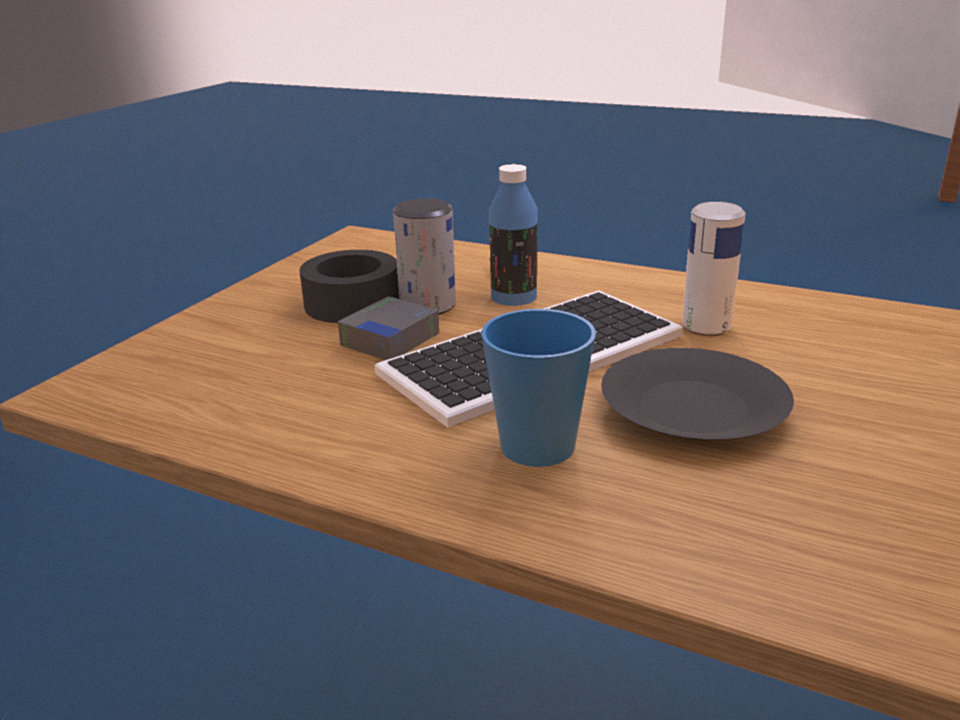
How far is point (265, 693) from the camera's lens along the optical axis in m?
1.244

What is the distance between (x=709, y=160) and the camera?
3.975 metres

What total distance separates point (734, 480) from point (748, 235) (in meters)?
2.518

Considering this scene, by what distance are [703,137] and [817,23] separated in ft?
4.206

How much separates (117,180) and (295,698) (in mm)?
3339

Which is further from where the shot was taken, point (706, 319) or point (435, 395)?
point (706, 319)

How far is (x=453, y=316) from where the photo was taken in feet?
3.166

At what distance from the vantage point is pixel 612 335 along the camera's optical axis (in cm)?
86.9

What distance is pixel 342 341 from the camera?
2.947ft

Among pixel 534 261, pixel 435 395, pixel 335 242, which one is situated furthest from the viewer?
pixel 335 242

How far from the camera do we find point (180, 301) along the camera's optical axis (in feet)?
8.534

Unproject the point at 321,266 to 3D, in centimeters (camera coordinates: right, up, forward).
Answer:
(-18.8, 11.1, 100.0)

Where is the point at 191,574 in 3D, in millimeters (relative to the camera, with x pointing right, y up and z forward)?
(-508, -377, 1481)

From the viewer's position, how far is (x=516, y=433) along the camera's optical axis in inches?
26.69

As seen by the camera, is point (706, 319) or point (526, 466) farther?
point (706, 319)

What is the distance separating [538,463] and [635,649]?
736mm

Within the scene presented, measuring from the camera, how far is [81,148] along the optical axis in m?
4.576
